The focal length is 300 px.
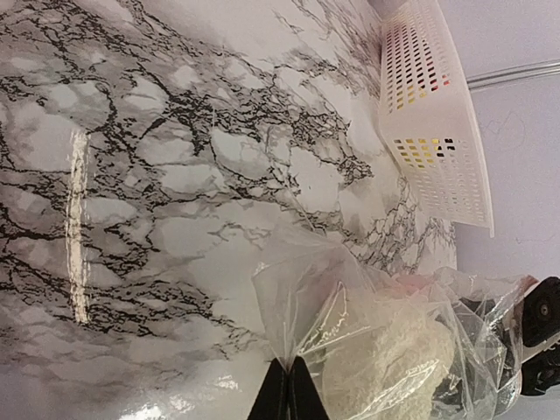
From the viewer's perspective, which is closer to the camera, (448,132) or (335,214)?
(335,214)

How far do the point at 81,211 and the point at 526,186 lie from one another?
876 millimetres

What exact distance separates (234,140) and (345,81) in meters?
0.163

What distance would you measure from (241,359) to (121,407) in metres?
0.063

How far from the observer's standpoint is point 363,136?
0.269 m

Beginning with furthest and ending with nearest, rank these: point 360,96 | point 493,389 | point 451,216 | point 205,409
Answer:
point 451,216 → point 360,96 → point 493,389 → point 205,409

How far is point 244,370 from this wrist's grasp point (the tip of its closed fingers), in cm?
5.0

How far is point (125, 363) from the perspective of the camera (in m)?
0.089

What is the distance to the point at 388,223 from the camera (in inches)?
11.50

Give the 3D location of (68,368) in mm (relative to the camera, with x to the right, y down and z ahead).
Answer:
(-74, 52, 72)

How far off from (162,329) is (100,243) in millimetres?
41

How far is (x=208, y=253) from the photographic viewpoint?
126 millimetres

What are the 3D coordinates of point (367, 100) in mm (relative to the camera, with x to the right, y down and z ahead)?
(88, -124, 292)

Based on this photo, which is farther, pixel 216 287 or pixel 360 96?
pixel 360 96

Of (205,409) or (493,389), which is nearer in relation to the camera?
(205,409)

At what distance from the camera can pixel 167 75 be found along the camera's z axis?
11.5cm

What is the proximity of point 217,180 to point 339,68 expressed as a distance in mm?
187

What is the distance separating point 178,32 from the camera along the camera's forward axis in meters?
0.120

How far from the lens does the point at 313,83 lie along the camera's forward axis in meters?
0.209

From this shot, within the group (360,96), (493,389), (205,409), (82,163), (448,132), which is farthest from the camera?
(360,96)

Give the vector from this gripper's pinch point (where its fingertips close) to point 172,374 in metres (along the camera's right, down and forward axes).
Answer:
(-0.047, 0.012, 0.010)

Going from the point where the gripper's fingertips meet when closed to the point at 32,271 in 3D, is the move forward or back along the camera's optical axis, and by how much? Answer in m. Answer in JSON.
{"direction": "back", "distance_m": 0.024}

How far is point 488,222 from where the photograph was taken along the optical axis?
0.313 m

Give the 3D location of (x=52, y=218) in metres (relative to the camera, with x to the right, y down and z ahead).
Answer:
(-0.077, 0.001, 0.077)

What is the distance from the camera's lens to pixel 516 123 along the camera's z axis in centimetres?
61.1

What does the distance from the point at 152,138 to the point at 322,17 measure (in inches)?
8.90

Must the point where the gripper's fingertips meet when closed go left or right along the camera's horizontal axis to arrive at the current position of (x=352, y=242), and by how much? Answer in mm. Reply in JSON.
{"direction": "right", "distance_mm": 51}
